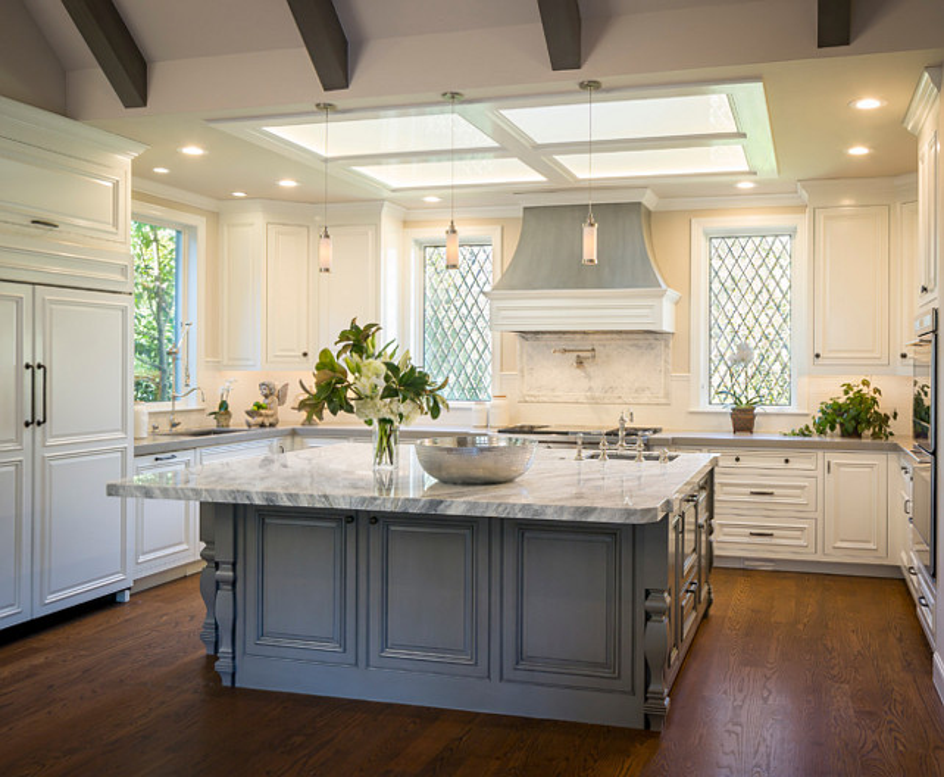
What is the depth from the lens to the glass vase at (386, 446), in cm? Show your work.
Edges: (386, 418), (386, 468)
Real span across the line of sight ≈ 20.1 cm
Apparent span = 468 - 418 = 50 px
Focal length ≈ 930 px
Depth = focal length * real span / apparent span = 930 * 20.1 / 50 = 373.9 cm
